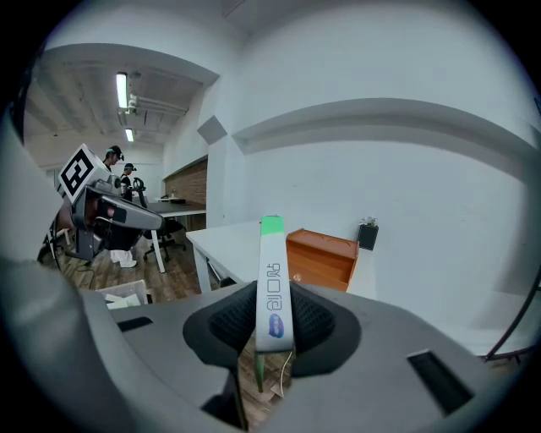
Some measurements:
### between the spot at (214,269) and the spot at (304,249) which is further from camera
The spot at (214,269)

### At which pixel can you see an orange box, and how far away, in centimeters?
(322,258), 49.7 cm

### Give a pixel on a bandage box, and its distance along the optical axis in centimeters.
(272,287), 8.7 cm

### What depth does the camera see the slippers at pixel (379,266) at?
No slippers in view

